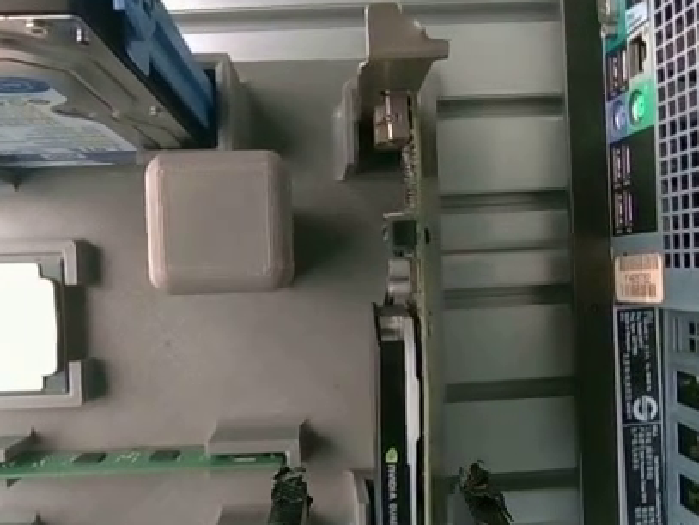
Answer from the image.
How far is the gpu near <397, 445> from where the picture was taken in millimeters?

202 mm

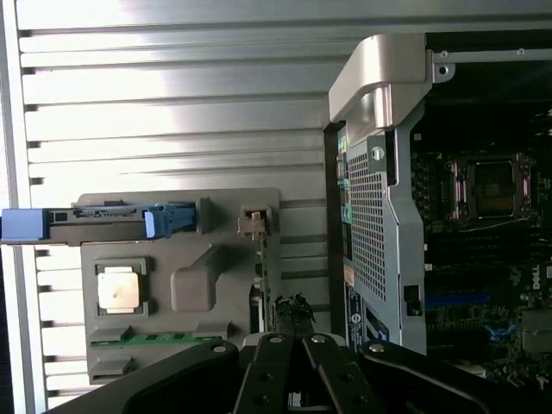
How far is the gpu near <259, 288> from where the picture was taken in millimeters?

315 mm

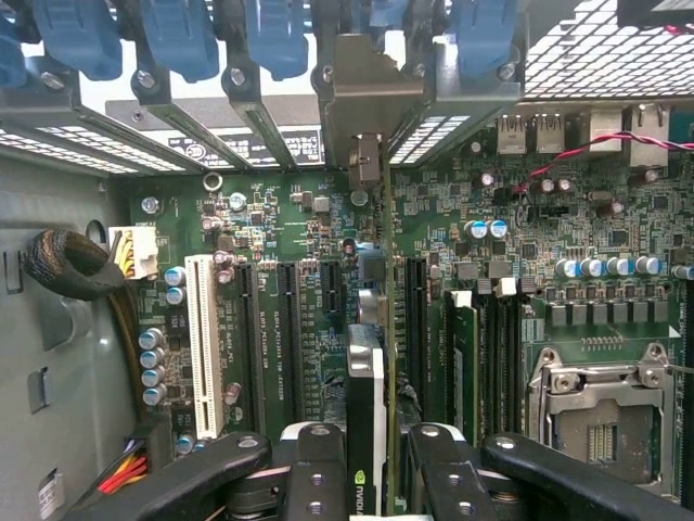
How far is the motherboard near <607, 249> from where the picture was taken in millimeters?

211 mm

